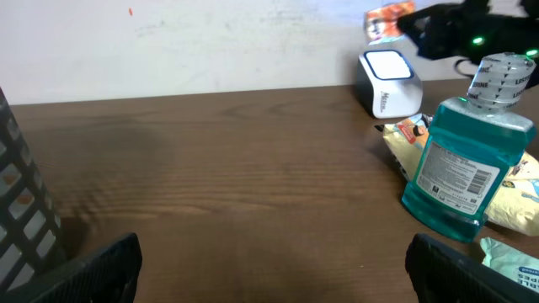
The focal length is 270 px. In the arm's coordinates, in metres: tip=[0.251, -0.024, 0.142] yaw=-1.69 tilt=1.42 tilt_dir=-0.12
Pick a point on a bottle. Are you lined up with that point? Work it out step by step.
Bottle: at (482, 135)
Where the gripper would land if it went straight down: below the picture
Error right in the picture ≈ 0.172 m
Error up in the picture ≈ 0.130 m
Picture right, in the arm's axes = (cos(yaw), sin(yaw)) = (cos(-1.69), sin(-1.69)) = (-0.119, -0.993)
Picture up, in the arm's axes = (-sin(yaw), cos(yaw)) = (0.993, -0.119)
Move = error right * picture right + error up * picture up = 0.172 * (-0.119, -0.993) + 0.130 * (0.993, -0.119) = (0.109, -0.186) m
Goal = tip + move = (0.251, -0.024) + (0.109, -0.186) = (0.360, -0.210) m
Length of the move = sqrt(0.109^2 + (-0.186)^2) = 0.216 m
Lined up (within 0.02 m)? 0.216 >= 0.02, so no
